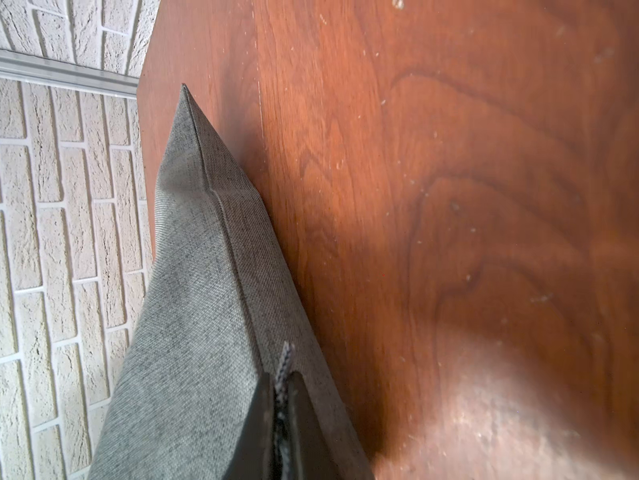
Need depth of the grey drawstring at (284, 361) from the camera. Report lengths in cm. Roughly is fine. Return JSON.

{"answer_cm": 9}

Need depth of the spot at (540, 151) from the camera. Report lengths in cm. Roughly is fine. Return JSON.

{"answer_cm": 8}

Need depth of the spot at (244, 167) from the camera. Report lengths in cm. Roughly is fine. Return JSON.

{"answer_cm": 20}

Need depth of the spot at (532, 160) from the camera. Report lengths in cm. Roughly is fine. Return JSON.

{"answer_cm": 8}

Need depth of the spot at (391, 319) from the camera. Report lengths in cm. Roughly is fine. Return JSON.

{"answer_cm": 12}

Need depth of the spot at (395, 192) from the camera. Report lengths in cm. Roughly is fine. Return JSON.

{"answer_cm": 11}

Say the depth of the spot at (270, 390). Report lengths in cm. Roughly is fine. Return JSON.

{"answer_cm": 8}

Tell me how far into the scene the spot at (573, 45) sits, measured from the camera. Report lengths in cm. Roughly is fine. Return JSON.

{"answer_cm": 7}

